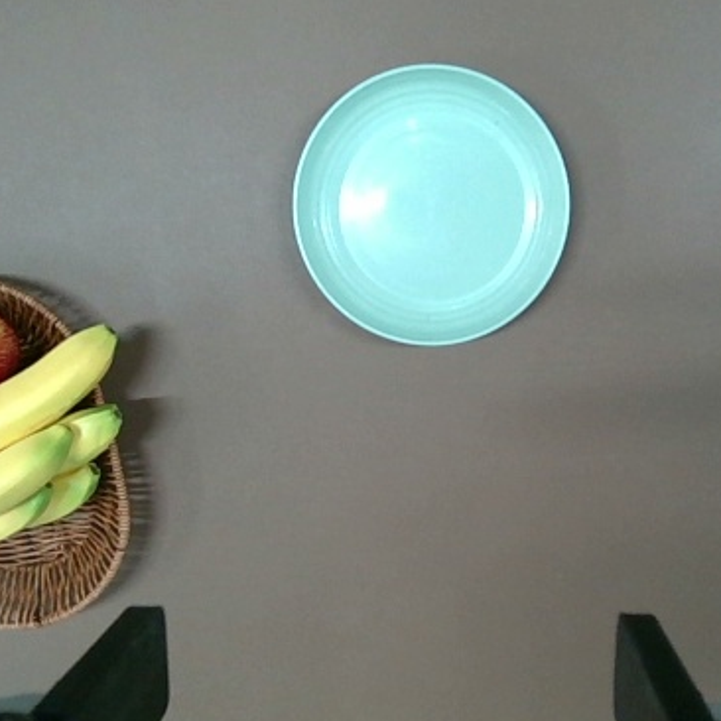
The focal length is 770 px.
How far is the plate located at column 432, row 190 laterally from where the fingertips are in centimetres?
right 0.3

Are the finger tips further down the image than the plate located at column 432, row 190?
yes

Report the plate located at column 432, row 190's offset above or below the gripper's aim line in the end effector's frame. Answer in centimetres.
up 15.7

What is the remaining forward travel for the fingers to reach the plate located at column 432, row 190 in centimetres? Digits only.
41.5

